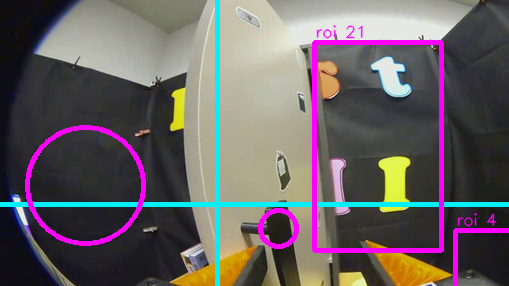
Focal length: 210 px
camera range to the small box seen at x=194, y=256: 25.8 inches
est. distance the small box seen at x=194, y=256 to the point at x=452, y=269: 45.8 inches
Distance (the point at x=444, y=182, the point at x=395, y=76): 24.1 inches
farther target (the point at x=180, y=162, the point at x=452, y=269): the point at x=180, y=162
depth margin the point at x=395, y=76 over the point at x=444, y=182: 5.4 inches
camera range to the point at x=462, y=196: 19.5 inches
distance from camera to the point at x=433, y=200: 24.4 inches
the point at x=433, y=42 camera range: 25.3 inches
